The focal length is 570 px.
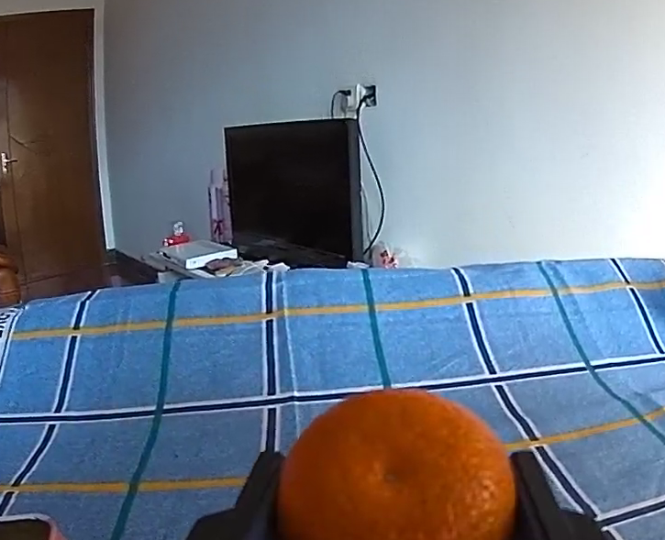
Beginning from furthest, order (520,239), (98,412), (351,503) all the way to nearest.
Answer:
1. (520,239)
2. (98,412)
3. (351,503)

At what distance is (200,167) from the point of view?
9.256 feet

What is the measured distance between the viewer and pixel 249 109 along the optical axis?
92.93 inches

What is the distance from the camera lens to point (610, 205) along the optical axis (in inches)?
47.46

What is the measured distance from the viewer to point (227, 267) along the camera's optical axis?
2069mm

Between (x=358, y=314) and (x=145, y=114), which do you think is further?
(x=145, y=114)

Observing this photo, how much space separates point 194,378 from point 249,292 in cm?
8.8

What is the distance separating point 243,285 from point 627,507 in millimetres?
320

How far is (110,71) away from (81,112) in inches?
16.69

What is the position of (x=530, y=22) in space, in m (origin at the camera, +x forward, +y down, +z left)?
(1.265, -0.642, -0.482)

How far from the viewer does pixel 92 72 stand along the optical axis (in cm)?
398.6

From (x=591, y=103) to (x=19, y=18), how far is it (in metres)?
4.088

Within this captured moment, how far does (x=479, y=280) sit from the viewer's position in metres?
0.450

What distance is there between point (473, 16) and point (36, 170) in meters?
3.612

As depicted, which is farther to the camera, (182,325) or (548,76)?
(548,76)

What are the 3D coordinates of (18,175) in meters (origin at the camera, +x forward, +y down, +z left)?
(3.762, -0.759, 2.397)

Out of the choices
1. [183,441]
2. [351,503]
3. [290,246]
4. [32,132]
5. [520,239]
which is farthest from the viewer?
[32,132]

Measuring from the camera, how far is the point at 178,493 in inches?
10.84

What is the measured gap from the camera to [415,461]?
0.090 meters

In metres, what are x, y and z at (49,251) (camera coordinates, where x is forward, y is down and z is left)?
(4.017, -0.185, 2.224)

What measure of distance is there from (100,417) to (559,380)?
323mm

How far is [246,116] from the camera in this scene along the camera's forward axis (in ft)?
7.841

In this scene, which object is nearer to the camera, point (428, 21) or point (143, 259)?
point (428, 21)
